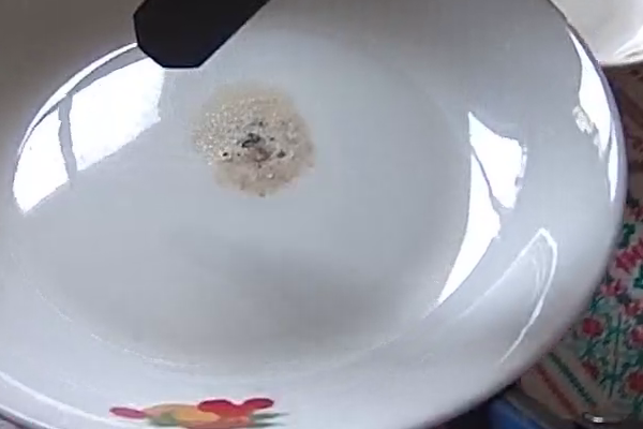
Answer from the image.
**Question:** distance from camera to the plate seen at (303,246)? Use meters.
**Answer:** 0.177

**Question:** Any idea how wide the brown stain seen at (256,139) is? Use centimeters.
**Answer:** 2.6

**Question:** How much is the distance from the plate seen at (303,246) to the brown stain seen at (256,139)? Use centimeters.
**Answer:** 3.2

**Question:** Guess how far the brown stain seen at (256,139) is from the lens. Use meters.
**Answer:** 0.195

